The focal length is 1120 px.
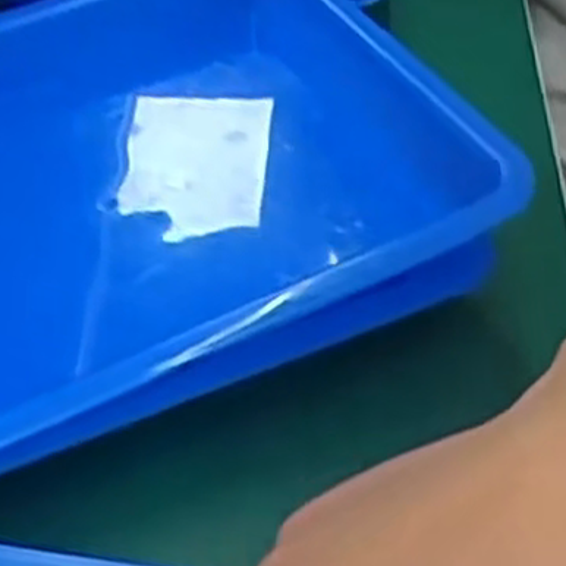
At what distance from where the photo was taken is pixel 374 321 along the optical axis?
0.32 m

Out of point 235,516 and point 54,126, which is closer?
point 235,516

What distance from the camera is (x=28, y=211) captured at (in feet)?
1.35

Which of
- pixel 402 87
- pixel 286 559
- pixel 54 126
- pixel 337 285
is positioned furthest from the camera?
pixel 54 126

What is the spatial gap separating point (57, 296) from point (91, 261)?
0.02 metres

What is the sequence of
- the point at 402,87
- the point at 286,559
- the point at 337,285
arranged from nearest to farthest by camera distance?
the point at 286,559
the point at 337,285
the point at 402,87

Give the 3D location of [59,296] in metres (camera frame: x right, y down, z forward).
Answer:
(-0.085, 0.005, 0.425)

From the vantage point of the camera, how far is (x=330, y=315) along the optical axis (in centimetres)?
30.8

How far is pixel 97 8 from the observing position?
1.293ft

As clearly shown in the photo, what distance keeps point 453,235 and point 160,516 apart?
4.40 inches

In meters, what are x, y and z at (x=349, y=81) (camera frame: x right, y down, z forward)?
(0.023, -0.069, 0.381)

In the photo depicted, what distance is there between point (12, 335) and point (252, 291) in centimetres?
9.2

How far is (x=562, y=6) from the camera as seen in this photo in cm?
64.2

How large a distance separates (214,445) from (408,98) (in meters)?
0.13

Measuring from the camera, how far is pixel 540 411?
0.20m

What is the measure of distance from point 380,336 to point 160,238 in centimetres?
12.8

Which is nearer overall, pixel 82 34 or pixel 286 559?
pixel 286 559

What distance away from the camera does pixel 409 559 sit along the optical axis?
0.18m

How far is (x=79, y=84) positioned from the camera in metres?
0.40

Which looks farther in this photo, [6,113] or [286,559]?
[6,113]

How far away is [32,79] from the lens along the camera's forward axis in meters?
0.39

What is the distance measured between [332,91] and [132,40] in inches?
2.99

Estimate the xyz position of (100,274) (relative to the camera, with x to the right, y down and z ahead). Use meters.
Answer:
(-0.070, -0.003, 0.426)
